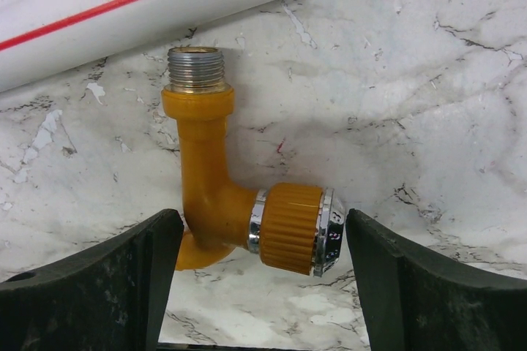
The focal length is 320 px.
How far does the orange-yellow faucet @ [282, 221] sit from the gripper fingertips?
25 millimeters
